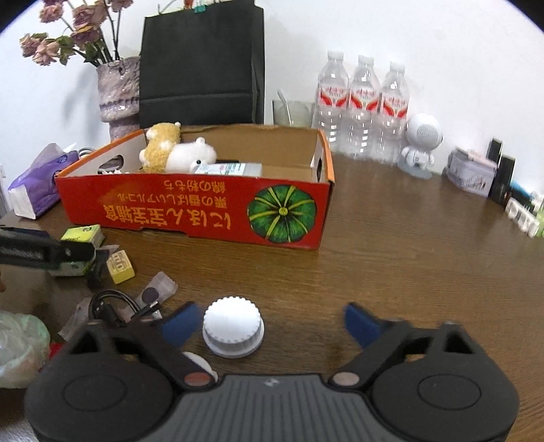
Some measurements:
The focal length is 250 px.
less depth (point (128, 60) vs point (381, 249)): Point (381, 249)
distance point (381, 249) to point (413, 220): 0.10 m
point (359, 99) distance from point (128, 60): 0.51 m
